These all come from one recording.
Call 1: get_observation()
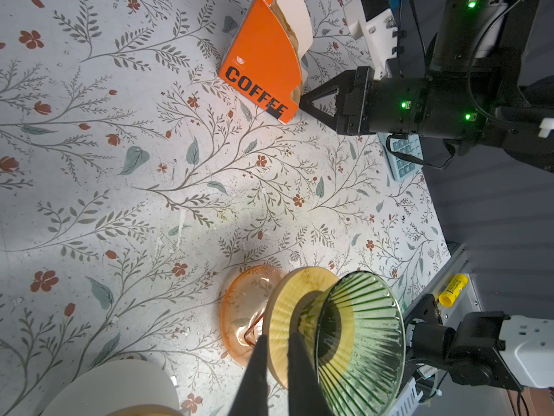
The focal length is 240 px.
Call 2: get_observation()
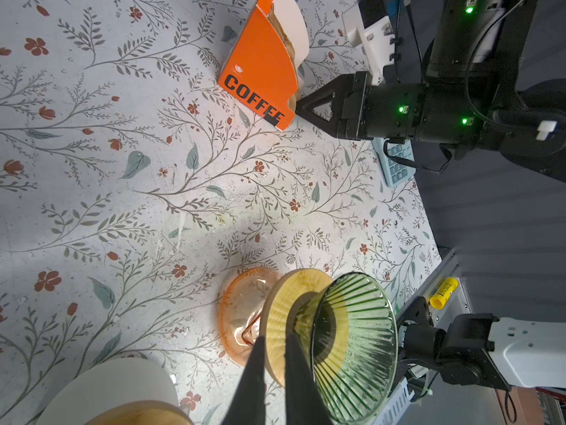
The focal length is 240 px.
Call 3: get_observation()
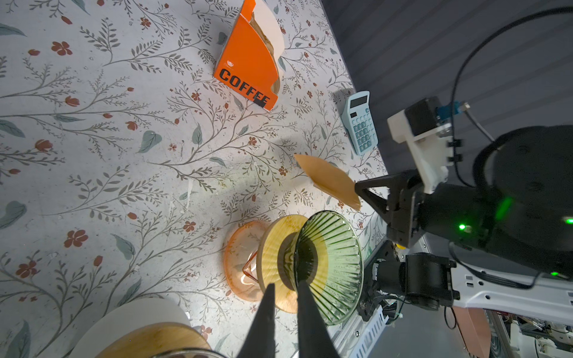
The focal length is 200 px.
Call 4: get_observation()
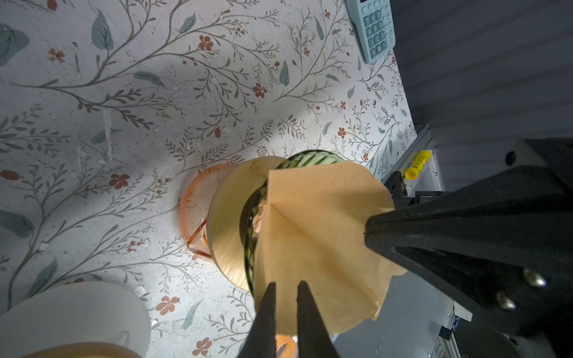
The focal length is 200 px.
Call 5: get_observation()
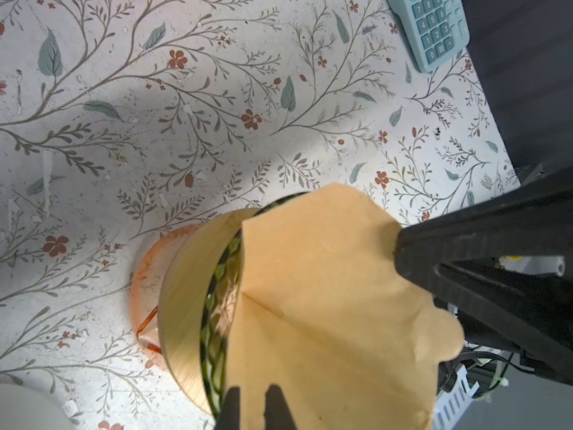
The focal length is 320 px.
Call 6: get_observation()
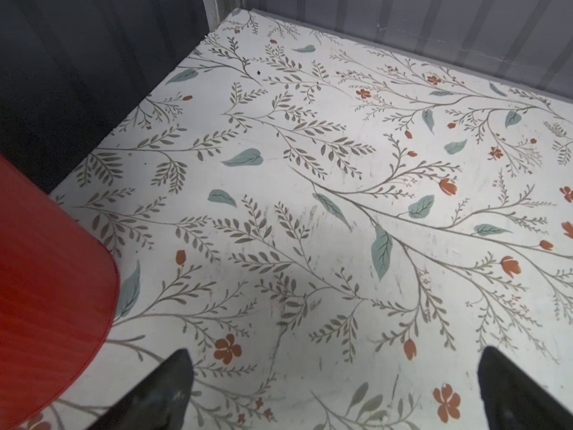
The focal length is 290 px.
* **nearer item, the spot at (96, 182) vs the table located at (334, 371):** the table located at (334, 371)
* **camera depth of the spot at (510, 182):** 23.0 cm
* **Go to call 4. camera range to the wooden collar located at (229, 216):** 14.0 cm
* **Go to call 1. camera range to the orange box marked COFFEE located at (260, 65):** 28.3 cm
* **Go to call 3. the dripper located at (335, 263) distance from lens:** 23.6 cm
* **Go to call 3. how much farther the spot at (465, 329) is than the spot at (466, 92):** 16.8 cm
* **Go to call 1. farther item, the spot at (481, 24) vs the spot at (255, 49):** the spot at (255, 49)
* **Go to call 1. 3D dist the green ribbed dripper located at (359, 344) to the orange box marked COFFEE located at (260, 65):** 29.0 cm
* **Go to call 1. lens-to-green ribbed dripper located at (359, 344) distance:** 21.7 cm
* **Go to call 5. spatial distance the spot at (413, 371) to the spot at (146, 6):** 29.2 cm
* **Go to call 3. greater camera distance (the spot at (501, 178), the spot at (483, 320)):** the spot at (483, 320)
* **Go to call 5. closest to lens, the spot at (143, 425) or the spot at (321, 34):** the spot at (143, 425)
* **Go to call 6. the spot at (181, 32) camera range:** 36.1 cm
